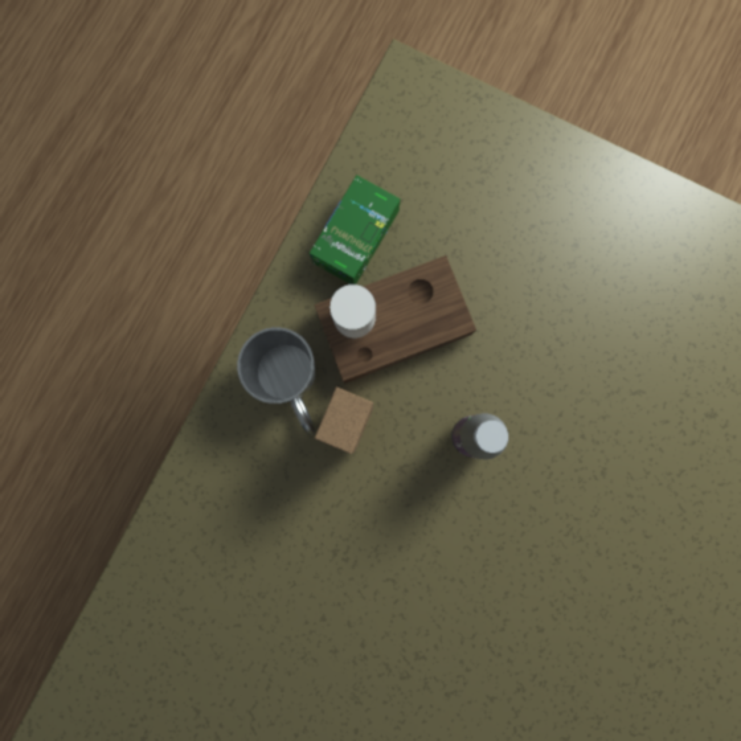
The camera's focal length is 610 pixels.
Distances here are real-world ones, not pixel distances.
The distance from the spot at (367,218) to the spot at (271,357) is 19 centimetres.
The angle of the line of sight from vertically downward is 6°.
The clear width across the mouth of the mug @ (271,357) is 7 centimetres.
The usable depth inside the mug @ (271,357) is 7 centimetres.
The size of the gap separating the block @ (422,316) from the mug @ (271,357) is 2 centimetres.
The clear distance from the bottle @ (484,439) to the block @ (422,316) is 9 centimetres.
